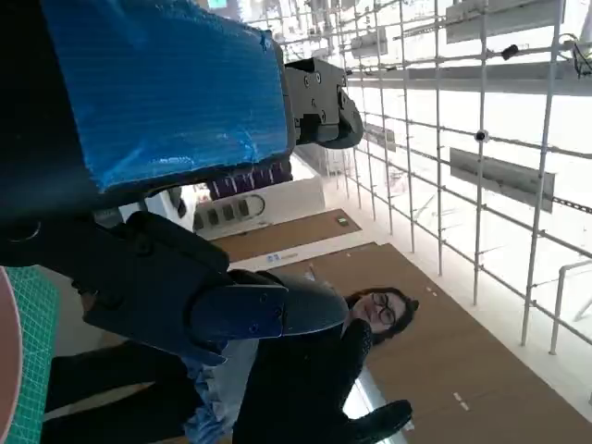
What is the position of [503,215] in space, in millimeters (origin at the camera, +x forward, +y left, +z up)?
(2866, -1662, 74)

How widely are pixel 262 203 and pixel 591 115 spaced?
11.072ft

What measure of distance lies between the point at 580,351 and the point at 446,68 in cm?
239.2

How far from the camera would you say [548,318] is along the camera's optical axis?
8.353 ft

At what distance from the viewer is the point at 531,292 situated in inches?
105.06

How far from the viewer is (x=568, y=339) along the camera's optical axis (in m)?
2.36

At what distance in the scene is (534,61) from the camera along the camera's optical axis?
7.761ft

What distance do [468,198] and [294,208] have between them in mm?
2202

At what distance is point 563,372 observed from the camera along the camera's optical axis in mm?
2159

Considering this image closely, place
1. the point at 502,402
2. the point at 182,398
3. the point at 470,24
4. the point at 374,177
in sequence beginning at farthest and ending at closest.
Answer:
the point at 374,177, the point at 470,24, the point at 502,402, the point at 182,398

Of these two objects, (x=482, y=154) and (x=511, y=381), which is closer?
(x=511, y=381)

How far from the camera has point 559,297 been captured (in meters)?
2.44

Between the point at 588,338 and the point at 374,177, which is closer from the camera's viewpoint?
the point at 588,338

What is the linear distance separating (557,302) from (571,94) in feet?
4.45

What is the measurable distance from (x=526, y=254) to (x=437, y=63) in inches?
70.59

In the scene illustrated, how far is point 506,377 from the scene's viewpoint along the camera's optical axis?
2.13 m

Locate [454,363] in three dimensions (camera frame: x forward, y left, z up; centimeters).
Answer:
(225.9, -100.3, -87.6)

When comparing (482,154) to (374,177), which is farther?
(374,177)

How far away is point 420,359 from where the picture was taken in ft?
7.64

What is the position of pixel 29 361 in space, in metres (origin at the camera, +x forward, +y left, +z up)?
(0.399, 0.295, -0.152)

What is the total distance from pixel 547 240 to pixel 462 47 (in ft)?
5.39

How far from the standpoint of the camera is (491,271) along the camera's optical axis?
3.07 m

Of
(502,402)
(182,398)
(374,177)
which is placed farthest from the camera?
(374,177)
